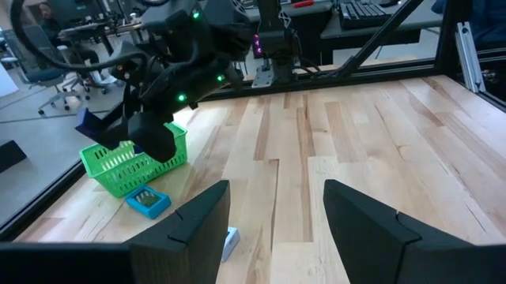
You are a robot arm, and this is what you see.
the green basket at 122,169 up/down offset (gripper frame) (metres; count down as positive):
0.11
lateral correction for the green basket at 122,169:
left
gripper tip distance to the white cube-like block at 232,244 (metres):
0.19
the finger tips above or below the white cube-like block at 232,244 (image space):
above
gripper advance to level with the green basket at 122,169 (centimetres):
24
